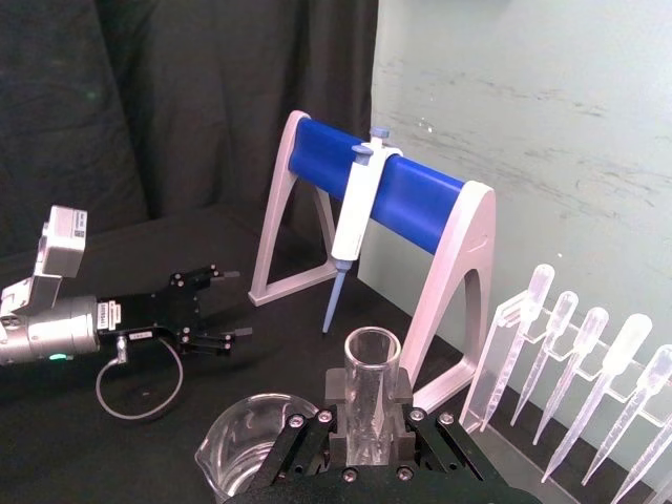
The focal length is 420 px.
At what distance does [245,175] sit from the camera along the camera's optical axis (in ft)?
2.954

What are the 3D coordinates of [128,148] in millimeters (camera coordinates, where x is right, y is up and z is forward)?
(-369, 187, 735)

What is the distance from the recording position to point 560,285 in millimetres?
732

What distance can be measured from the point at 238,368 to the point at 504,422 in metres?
0.320

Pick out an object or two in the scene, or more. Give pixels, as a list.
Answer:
- beaker (248, 450)

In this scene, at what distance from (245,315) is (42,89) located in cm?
46.0

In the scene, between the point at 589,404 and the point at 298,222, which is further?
the point at 298,222

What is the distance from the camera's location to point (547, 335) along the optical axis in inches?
12.99

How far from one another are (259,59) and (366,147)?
50.8cm

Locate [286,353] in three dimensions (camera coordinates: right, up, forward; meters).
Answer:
(-0.064, -0.132, 0.543)

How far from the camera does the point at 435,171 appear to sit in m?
0.378

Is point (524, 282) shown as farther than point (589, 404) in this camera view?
Yes

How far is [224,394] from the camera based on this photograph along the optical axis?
1.578ft

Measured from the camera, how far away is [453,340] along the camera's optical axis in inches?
37.68

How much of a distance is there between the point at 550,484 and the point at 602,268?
39.9cm

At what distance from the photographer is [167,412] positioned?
45.6 centimetres

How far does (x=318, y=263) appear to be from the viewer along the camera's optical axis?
2.393 feet

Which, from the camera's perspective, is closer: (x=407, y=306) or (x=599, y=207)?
(x=599, y=207)
